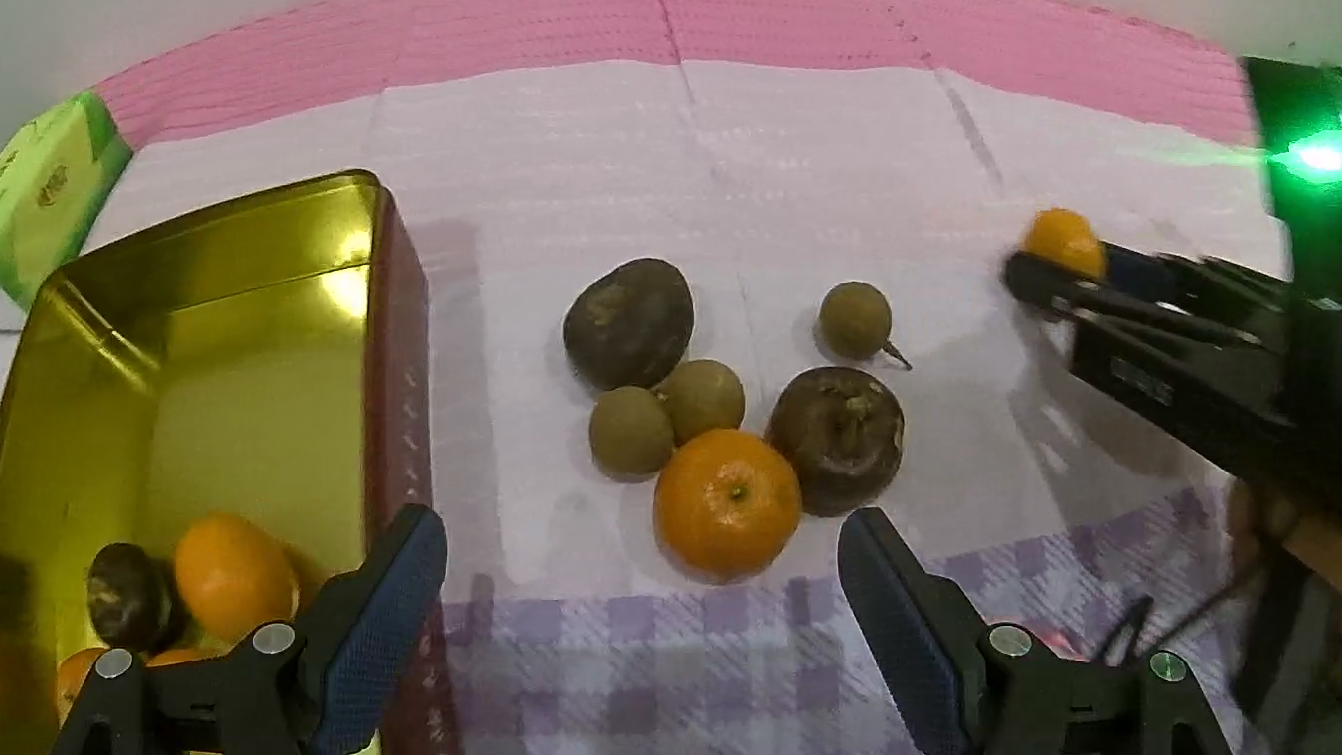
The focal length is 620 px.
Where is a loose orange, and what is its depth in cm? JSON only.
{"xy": [727, 505], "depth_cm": 14.9}
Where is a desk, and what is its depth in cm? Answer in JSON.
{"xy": [837, 172], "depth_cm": 24.9}
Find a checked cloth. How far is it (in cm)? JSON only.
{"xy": [688, 720], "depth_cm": 14.4}
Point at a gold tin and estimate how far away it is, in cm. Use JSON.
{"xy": [171, 372], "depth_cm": 20.2}
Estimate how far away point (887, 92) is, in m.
0.28
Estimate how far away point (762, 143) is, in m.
0.26
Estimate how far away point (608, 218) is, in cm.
23.6
